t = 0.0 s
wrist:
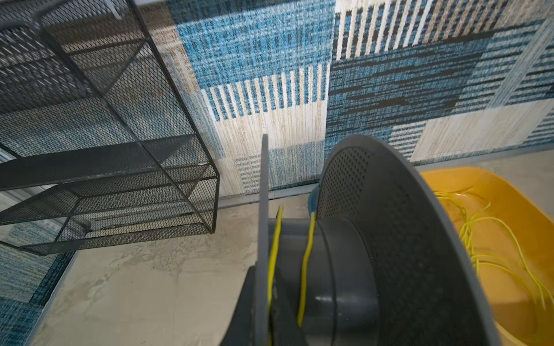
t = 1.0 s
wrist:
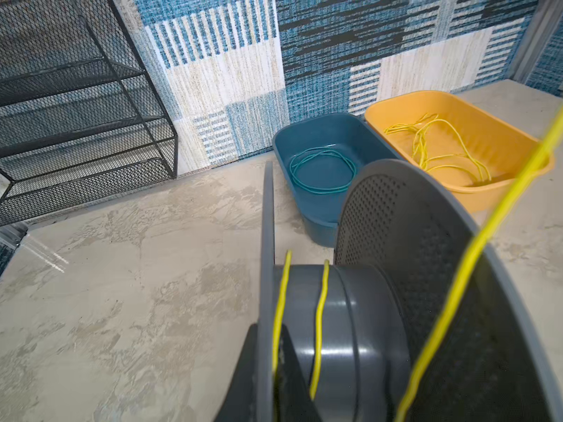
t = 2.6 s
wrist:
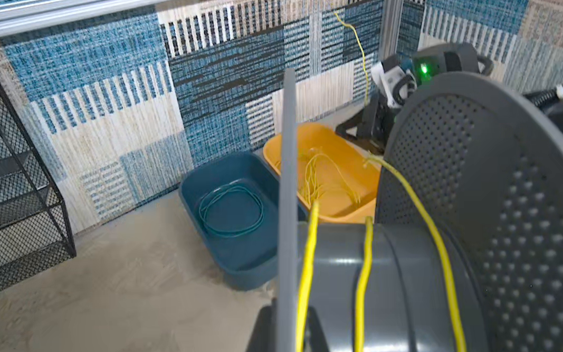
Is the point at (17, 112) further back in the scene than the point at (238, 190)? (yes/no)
No
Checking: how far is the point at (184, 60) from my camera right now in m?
0.640 m
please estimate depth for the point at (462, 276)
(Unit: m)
0.119 m
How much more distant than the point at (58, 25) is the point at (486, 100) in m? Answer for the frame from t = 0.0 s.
0.169 m
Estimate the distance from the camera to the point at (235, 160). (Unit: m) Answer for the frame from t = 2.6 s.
0.719 m
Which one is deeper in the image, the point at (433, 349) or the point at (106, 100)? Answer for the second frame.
The point at (106, 100)
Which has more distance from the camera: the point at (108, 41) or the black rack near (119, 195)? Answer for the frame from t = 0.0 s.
The black rack near (119, 195)
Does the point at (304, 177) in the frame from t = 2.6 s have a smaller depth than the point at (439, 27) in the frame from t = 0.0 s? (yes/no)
No
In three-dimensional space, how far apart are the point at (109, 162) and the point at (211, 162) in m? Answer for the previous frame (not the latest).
0.198 m
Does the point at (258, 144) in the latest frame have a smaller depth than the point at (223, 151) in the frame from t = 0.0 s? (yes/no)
No
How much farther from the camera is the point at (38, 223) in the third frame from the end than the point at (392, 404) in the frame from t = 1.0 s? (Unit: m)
0.323 m
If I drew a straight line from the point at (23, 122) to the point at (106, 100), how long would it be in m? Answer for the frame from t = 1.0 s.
0.142 m
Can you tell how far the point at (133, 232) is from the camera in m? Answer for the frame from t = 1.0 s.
0.419 m
